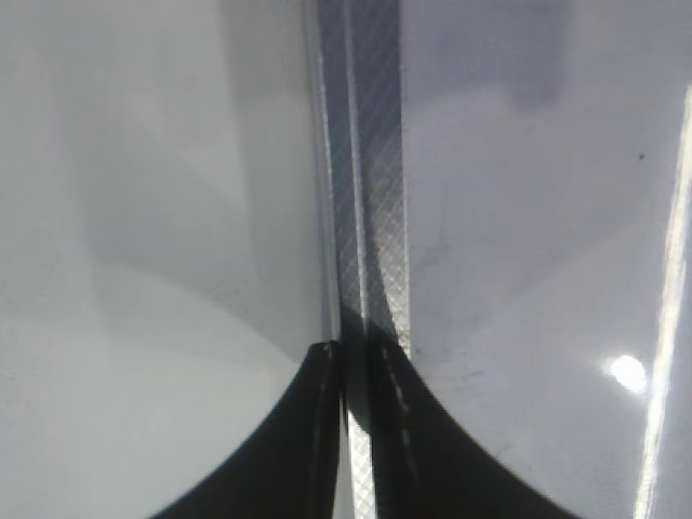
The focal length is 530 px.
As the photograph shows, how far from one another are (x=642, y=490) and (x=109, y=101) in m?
0.17

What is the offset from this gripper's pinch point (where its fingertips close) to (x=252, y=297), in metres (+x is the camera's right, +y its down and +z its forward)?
(-0.026, -0.021, 0.012)

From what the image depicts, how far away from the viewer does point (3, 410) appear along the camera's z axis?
130mm

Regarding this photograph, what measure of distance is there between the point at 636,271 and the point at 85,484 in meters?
0.15

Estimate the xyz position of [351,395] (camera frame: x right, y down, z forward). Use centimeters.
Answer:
(0.1, 3.5, 12.2)

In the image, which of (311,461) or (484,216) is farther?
(484,216)

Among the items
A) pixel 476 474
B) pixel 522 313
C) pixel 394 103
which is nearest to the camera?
pixel 476 474

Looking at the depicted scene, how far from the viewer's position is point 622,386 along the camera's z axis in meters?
0.14

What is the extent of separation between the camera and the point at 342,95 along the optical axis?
4.22 inches

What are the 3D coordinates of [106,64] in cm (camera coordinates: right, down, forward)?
(-4.9, -3.7, 11.1)

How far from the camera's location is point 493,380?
13.3 centimetres

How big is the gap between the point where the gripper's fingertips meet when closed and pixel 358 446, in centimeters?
1.5

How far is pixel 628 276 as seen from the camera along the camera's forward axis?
5.09 inches

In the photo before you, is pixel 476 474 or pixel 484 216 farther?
pixel 484 216

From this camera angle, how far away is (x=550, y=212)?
0.399 ft

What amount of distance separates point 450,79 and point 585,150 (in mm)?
35

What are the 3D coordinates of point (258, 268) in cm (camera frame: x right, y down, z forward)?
(-2.1, 0.7, 13.0)

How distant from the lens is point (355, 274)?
4.55 inches

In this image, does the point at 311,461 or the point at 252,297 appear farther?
the point at 252,297

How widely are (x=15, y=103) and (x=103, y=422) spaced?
3.09 inches

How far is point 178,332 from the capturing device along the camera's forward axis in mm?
132

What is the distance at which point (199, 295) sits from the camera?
130 mm

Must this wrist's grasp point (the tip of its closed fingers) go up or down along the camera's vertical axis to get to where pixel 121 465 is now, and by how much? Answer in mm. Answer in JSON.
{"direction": "down", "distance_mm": 23}

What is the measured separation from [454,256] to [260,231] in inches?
1.81

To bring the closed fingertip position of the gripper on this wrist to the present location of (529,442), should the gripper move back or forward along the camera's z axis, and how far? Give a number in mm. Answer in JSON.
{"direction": "forward", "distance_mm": 22}

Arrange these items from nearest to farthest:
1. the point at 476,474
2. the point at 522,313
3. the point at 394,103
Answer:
1. the point at 476,474
2. the point at 394,103
3. the point at 522,313
